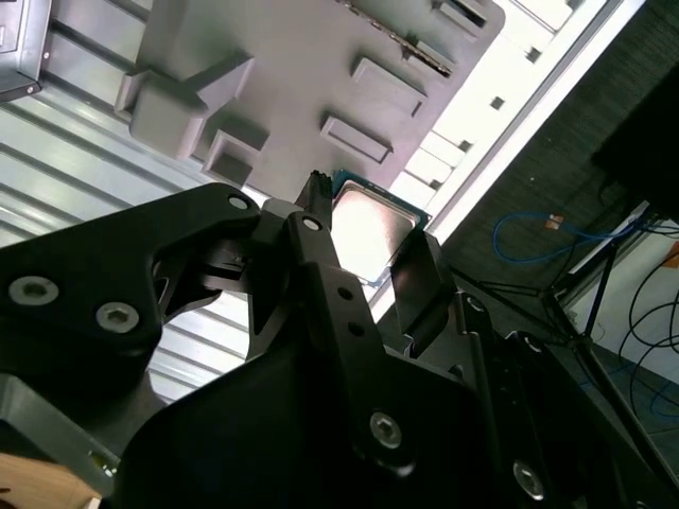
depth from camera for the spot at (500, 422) Approximately 7.7cm.
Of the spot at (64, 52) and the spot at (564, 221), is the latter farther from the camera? Yes.
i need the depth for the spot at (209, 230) Approximately 9.7cm.
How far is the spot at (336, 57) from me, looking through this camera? Approximately 30.4cm.
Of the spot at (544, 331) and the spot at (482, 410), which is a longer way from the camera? The spot at (544, 331).
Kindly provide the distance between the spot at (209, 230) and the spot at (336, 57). Approximately 24.9cm.
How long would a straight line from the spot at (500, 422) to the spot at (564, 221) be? Approximately 143.2cm.
